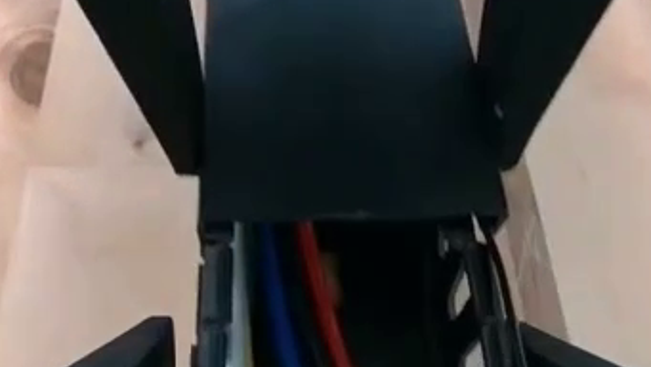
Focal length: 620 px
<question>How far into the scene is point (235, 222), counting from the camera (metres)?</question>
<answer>roughly 0.097 metres</answer>
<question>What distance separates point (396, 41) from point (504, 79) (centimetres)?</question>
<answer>roughly 2.3 centimetres</answer>
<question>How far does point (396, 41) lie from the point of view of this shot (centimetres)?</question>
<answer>roughly 11.5 centimetres</answer>
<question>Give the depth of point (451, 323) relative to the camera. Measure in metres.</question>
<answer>roughly 0.109 metres</answer>
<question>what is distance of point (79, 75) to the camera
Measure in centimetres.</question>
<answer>roughly 17.5 centimetres</answer>
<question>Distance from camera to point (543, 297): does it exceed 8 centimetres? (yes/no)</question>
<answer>yes</answer>
